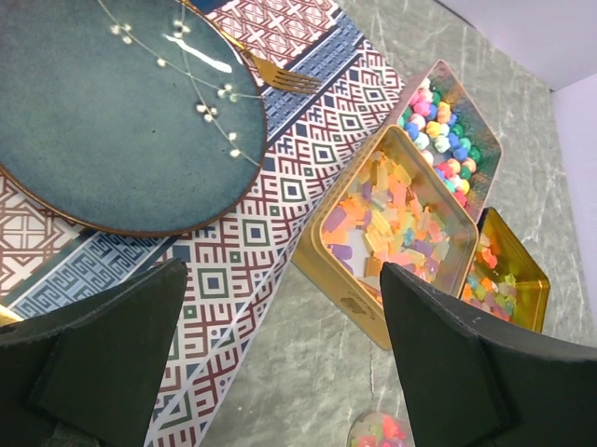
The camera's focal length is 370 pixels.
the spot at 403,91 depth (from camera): 48 cm
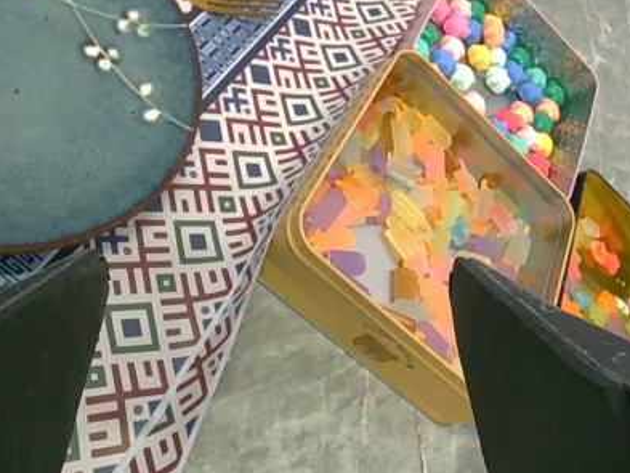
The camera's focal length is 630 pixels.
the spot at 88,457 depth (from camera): 28 cm
